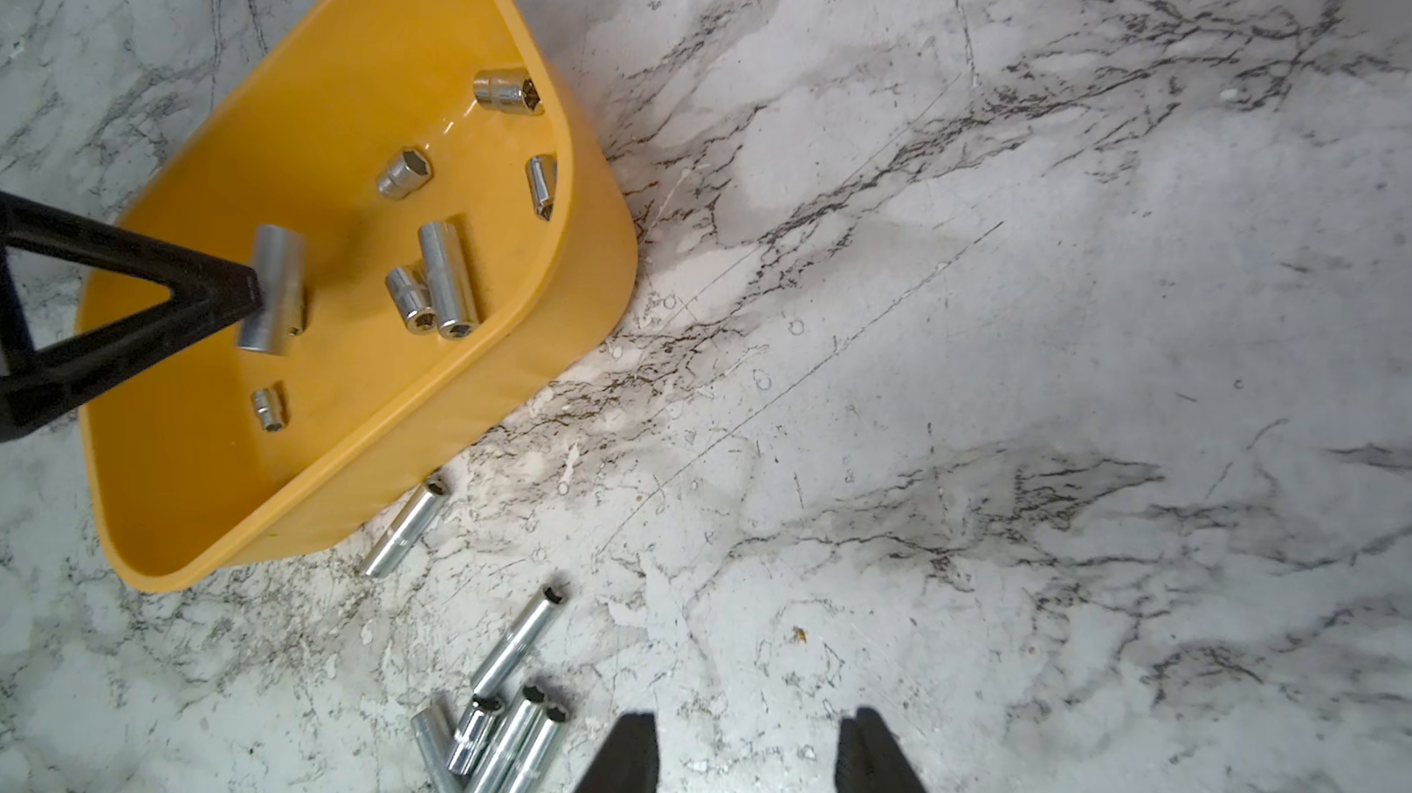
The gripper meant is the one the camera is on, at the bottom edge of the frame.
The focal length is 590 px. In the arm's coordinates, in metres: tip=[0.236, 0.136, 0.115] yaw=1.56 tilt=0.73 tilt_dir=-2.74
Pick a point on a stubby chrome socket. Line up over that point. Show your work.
Stubby chrome socket: at (270, 328)
Going straight down, the gripper lands at: (861, 646)
Gap right in the image: about -0.272 m
Gap up in the image: about 0.122 m
Image right, in the arm's axes = (cos(yaw), sin(yaw)) = (cos(1.56), sin(1.56)) = (0.011, 1.000)
Image up, in the arm's axes = (-sin(yaw), cos(yaw)) = (-1.000, 0.011)
Move = gap right * image right + gap up * image up = -0.272 * (0.011, 1.000) + 0.122 * (-1.000, 0.011) = (-0.125, -0.271) m
Goal = tip + move = (0.236, 0.136) + (-0.125, -0.271) = (0.111, -0.135) m
Distance to move = sqrt((-0.125)^2 + (-0.271)^2) = 0.298 m
Lined up before the move (within 0.02 m)? 0.298 >= 0.02, so no
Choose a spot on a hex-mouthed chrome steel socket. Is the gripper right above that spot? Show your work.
Hex-mouthed chrome steel socket: at (409, 295)
Going straight down, the gripper lands at: (861, 646)
Gap right in the image: about -0.190 m
Gap up in the image: about 0.129 m
Image right, in the arm's axes = (cos(yaw), sin(yaw)) = (cos(1.56), sin(1.56)) = (0.011, 1.000)
Image up, in the arm's axes = (-sin(yaw), cos(yaw)) = (-1.000, 0.011)
Move = gap right * image right + gap up * image up = -0.190 * (0.011, 1.000) + 0.129 * (-1.000, 0.011) = (-0.131, -0.189) m
Goal = tip + move = (0.236, 0.136) + (-0.131, -0.189) = (0.105, -0.053) m
Distance to move = sqrt((-0.131)^2 + (-0.189)^2) = 0.230 m
Lined up (within 0.02 m)? 0.230 >= 0.02, so no
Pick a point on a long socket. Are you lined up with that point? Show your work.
Long socket: at (514, 644)
Going straight down, the gripper lands at: (861, 646)
Gap right in the image: about -0.132 m
Gap up in the image: about -0.005 m
Image right, in the arm's axes = (cos(yaw), sin(yaw)) = (cos(1.56), sin(1.56)) = (0.011, 1.000)
Image up, in the arm's axes = (-sin(yaw), cos(yaw)) = (-1.000, 0.011)
Move = gap right * image right + gap up * image up = -0.132 * (0.011, 1.000) + (-0.005) * (-1.000, 0.011) = (0.004, -0.132) m
Goal = tip + move = (0.236, 0.136) + (0.004, -0.132) = (0.240, 0.004) m
Distance to move = sqrt(0.004^2 + (-0.132)^2) = 0.132 m
Lined up (within 0.02 m)? 0.132 >= 0.02, so no
